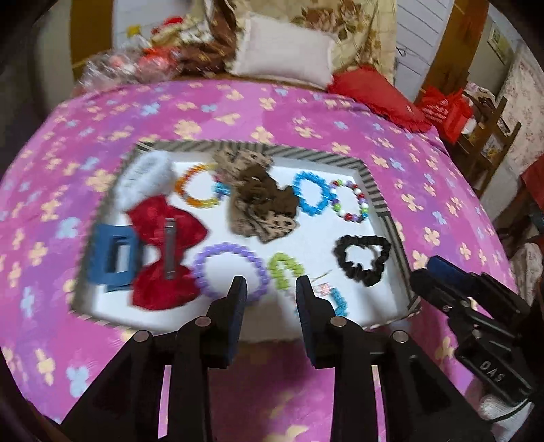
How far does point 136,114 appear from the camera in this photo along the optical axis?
1.111 ft

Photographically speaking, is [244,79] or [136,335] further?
[244,79]

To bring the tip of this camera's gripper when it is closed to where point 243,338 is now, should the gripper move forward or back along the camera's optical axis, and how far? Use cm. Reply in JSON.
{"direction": "forward", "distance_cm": 2.9}

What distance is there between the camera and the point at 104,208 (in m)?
0.171

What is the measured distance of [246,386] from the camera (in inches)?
5.37

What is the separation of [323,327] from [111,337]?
0.188m

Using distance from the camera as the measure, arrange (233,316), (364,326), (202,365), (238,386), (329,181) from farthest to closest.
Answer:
(329,181) > (364,326) > (238,386) > (233,316) > (202,365)

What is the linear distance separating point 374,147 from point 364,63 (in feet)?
2.260

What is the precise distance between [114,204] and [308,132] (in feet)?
1.142

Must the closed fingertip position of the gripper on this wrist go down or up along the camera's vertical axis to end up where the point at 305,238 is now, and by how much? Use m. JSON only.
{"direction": "up", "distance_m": 0.024}

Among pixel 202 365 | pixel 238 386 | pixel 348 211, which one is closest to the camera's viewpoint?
pixel 202 365

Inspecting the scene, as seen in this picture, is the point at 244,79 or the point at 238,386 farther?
the point at 244,79

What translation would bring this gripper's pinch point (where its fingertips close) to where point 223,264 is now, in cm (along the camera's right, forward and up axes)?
(-4.6, 6.4, 0.0)

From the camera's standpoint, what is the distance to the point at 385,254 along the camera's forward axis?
21.0 centimetres

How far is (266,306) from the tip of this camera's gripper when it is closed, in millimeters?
60

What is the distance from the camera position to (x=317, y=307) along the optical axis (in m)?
0.089

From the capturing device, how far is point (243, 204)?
0.207m

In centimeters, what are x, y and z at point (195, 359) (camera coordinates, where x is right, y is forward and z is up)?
(-2.6, 5.6, -4.3)

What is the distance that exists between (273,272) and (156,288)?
10.8cm

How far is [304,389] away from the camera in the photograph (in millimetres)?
141

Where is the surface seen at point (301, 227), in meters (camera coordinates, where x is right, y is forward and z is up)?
(0.032, 0.234, 0.001)

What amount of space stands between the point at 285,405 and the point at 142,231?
19.8 centimetres

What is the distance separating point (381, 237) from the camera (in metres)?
0.216

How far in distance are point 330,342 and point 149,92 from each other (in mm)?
657

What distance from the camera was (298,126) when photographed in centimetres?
37.4

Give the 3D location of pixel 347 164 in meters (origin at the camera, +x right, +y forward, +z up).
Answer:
(0.112, 0.285, 0.095)
